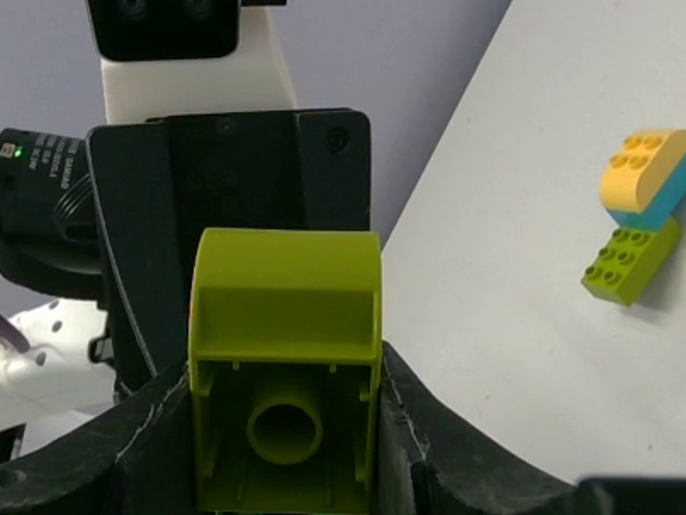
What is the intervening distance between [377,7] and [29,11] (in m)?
0.348

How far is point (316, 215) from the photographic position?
7.35 inches

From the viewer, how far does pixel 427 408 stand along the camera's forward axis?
101 millimetres

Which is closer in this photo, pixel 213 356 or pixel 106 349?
pixel 213 356

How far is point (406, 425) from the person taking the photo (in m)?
0.093

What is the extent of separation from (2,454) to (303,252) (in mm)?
437

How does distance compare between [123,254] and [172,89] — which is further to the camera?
[172,89]

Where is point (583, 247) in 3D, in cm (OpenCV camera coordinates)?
(18.5, -0.8, 52.0)

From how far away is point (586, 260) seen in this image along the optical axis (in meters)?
0.513

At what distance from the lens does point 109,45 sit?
0.185 metres

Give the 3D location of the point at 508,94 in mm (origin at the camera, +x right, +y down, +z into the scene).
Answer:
(161, -159, 661)

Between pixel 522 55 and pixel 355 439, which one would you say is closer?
pixel 355 439

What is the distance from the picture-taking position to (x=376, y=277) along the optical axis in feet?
0.382

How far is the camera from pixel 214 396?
119 mm

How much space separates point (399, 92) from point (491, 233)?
0.228 m

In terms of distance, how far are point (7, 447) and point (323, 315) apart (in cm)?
43.7

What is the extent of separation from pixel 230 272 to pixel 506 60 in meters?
0.629

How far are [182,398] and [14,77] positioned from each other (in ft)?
2.090

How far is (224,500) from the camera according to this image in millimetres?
118

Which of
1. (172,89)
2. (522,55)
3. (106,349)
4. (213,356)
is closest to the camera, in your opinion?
(213,356)

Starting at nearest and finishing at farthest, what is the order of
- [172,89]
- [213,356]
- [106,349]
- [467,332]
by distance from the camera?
[213,356], [172,89], [106,349], [467,332]

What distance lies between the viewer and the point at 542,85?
2.031 ft

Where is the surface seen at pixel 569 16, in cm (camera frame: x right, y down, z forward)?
(20.5, -21.8, 61.2)
